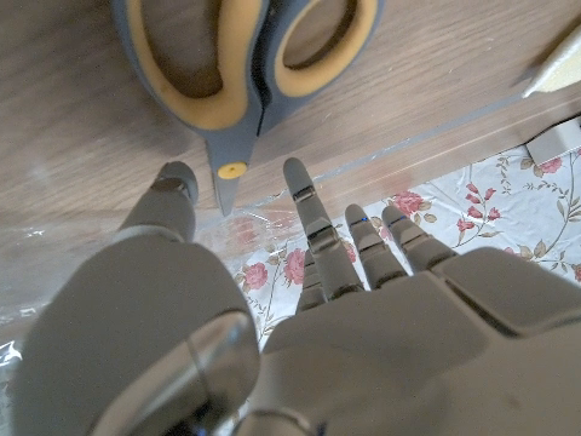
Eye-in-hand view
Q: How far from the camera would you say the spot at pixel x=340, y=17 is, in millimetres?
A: Maybe 106 mm.
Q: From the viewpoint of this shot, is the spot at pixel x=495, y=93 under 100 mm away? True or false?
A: false
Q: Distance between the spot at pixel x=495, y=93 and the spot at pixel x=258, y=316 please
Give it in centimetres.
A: They're about 49 cm apart.
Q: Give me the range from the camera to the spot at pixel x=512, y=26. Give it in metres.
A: Its depth is about 0.15 m.
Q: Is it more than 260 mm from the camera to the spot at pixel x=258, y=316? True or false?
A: true
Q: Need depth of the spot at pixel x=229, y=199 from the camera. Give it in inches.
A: 9 in from the camera.
